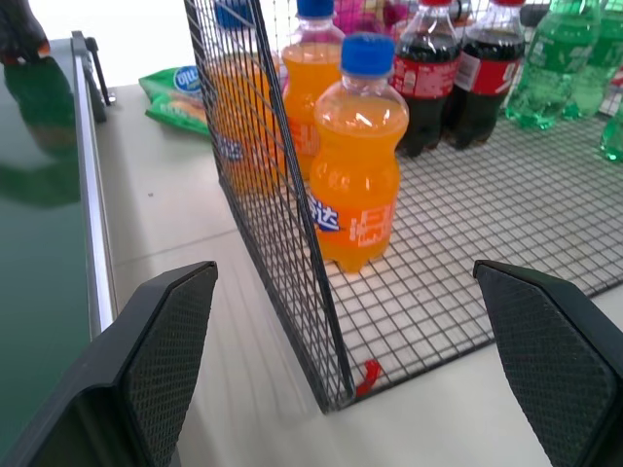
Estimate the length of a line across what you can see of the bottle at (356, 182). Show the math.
Physical size ≈ 15.9 cm
Endpoints: (350, 273), (367, 33)
Apparent size = sqrt((367 - 350)^2 + (273 - 33)^2) = 241 px
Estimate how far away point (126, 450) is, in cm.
6.2
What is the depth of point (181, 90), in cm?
48.5
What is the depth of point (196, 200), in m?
0.349
